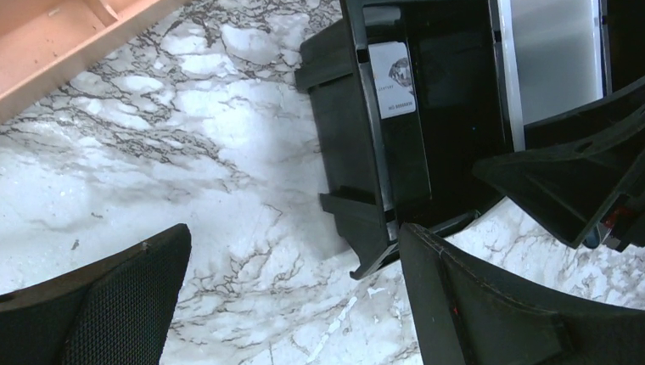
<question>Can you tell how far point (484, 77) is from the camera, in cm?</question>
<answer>25.5 centimeters, roughly.</answer>
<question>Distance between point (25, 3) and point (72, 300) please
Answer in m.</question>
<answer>About 0.162 meters.</answer>
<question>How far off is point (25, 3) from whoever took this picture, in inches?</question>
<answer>Its depth is about 6.4 inches.</answer>
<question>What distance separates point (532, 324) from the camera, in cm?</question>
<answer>Maybe 6.3 centimeters.</answer>
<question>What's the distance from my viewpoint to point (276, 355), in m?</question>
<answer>0.271 meters.</answer>
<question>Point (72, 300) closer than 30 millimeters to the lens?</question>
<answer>No</answer>
